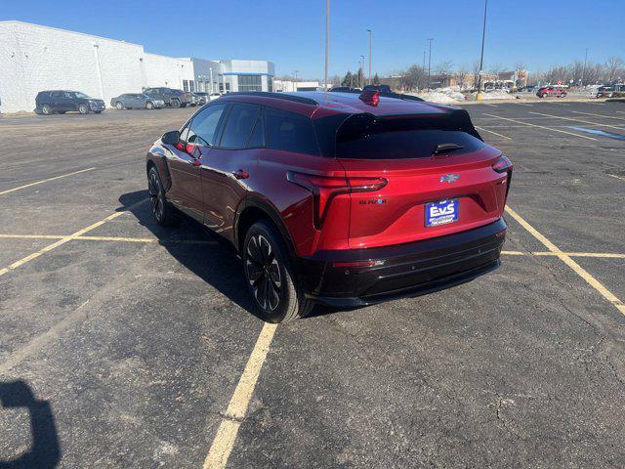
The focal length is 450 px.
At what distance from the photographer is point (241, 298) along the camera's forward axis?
3.96 metres

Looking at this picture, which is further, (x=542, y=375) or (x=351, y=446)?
(x=542, y=375)

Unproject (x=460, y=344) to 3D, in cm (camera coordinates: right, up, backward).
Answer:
(106, -79, -322)

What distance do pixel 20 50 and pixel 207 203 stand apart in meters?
42.4

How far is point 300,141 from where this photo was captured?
10.3 feet

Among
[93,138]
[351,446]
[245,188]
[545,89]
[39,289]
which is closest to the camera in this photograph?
[351,446]

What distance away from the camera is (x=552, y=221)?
6.16 meters

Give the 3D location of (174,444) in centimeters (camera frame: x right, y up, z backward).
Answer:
(-72, -109, -234)

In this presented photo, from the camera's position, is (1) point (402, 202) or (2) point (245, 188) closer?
(1) point (402, 202)

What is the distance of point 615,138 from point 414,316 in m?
16.3

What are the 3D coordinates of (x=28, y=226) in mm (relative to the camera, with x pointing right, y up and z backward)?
(-3897, 114, -6164)

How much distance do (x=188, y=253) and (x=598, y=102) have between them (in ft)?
174

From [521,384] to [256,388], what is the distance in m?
1.64

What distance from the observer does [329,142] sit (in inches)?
115

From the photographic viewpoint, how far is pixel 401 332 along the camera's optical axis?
11.1 feet

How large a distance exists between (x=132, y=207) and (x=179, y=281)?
3.27m

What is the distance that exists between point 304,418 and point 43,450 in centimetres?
135

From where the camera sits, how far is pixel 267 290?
3494 millimetres

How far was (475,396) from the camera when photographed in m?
2.68

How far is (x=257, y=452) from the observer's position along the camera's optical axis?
7.49 feet

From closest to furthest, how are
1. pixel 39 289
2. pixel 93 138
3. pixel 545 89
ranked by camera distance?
pixel 39 289, pixel 93 138, pixel 545 89

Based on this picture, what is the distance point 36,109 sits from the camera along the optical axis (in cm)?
3525
